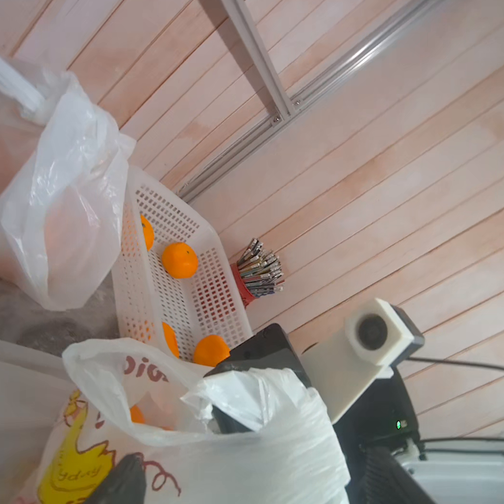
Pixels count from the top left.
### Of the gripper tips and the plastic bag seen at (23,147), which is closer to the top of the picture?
The plastic bag seen at (23,147).

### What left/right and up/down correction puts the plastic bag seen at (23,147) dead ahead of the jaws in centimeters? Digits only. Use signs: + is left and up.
(+22.5, +5.5)

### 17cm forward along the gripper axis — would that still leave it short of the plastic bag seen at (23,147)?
Yep.

